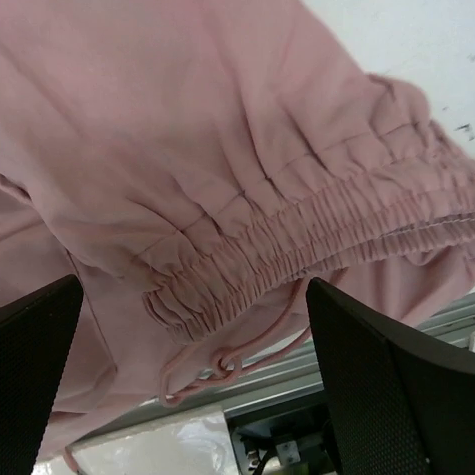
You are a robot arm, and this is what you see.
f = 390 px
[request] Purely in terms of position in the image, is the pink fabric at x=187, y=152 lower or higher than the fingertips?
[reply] Higher.
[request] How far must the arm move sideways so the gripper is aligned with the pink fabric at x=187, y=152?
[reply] Left 0.2 inches.
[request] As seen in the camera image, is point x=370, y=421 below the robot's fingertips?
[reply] Yes.
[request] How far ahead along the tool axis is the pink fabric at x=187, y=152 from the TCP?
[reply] Around 3.0 inches.
